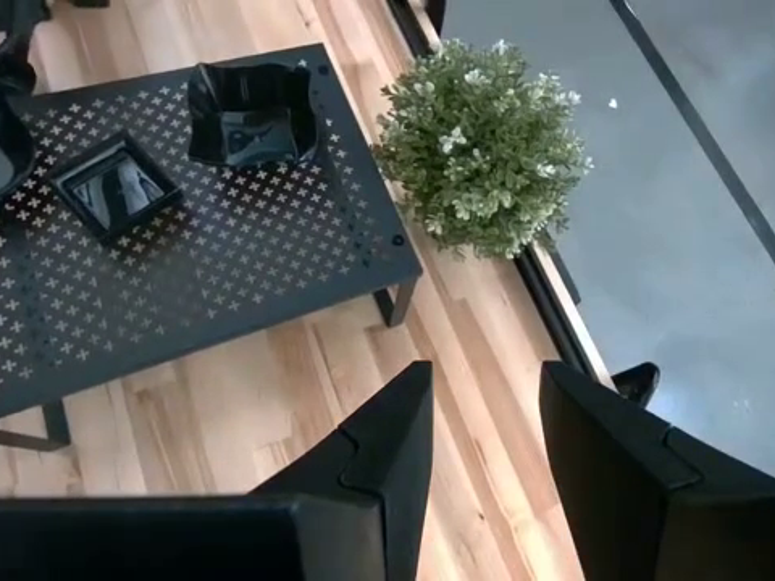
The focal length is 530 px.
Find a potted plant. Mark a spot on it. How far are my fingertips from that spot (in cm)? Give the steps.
Where the fingertips would meet: pixel (494, 381), depth ~ 10.9 cm
Potted plant: pixel (478, 150), depth ~ 40.7 cm
Ahead = object depth - fingertip depth = 40.7 - 10.9 = 29.8 cm
Right of the fingertips ~ 1.7 cm
Down from the fingertips ~ -12.8 cm
Distance = sqrt(ahead**2 + right**2 + down**2) = sqrt(29.8**2 + 1.7**2 + (-12.8)**2) = 32.5 cm
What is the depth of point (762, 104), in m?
2.016
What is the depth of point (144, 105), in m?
0.406
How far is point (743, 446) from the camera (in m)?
1.475
